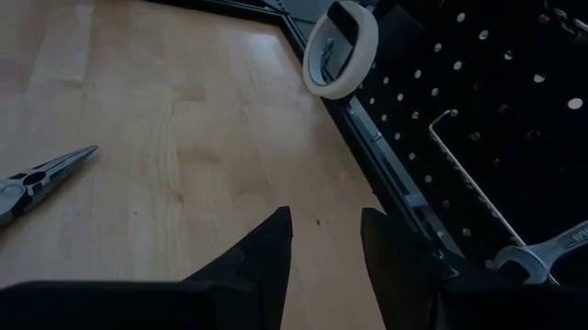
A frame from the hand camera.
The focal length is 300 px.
**A rangefinder aimed at the tape roll located at <333, 91> accidentally measured the pliers located at <28, 187> instead. Is the resulting reading for the tape roll located at <333, 91> too low or too high?**
too low

**Is it true that the pliers located at <28, 187> is closer to the camera than the tape roll located at <333, 91>?**
yes

**If the camera image were flipped horizontally, on which side of the tape roll located at <333, 91> would the pliers located at <28, 187> appear, left or right?**
right

**If the photo is revealed on screen with a downward wipe, which of the tape roll located at <333, 91> or the pliers located at <28, 187> shows up first?**
the tape roll

**Which side of the tape roll located at <333, 91>, left or right, should a spoon go if it must sit between the tape roll located at <333, 91> and the pliers located at <28, 187> in the picture?**
left

